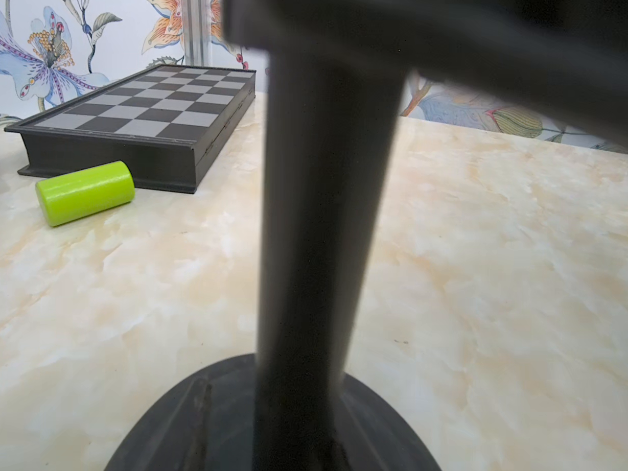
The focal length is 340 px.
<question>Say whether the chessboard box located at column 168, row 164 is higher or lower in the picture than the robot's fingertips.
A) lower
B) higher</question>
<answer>B)</answer>
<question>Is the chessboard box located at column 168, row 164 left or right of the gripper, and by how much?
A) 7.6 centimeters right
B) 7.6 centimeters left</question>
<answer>B)</answer>
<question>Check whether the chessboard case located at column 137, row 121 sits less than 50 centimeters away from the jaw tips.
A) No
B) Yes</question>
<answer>B)</answer>
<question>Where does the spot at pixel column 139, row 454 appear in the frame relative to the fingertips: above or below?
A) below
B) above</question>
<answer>A)</answer>
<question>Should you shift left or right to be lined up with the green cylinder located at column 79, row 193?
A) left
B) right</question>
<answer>A)</answer>
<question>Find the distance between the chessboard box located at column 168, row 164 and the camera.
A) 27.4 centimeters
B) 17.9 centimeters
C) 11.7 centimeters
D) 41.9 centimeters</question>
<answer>A)</answer>
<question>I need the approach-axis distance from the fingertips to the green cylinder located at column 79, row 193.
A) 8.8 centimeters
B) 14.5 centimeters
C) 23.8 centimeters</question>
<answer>B)</answer>
